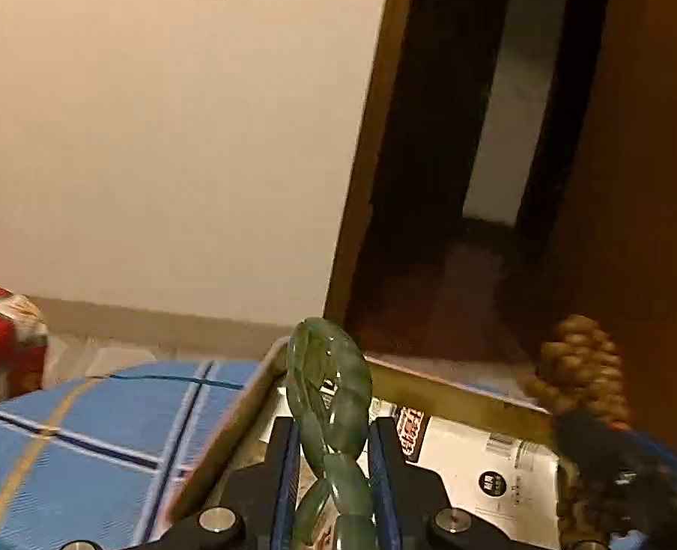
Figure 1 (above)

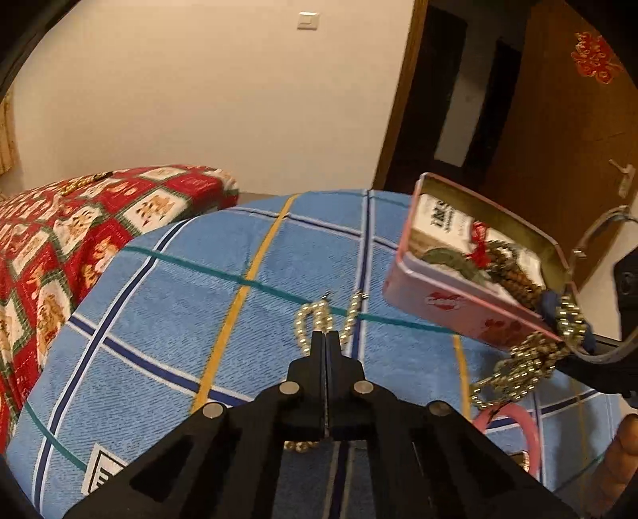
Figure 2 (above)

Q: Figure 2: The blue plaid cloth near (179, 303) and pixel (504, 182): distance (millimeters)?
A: 1628 millimetres
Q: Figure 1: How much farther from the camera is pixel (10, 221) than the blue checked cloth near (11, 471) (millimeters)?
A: 910 millimetres
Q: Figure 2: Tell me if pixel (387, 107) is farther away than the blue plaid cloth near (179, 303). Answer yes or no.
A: yes
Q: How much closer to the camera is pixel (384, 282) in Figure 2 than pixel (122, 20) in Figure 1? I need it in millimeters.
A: 756 millimetres
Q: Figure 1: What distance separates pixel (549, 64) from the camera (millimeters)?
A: 2579 millimetres
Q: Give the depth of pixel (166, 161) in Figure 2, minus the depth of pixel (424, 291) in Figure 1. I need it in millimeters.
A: -1011 millimetres
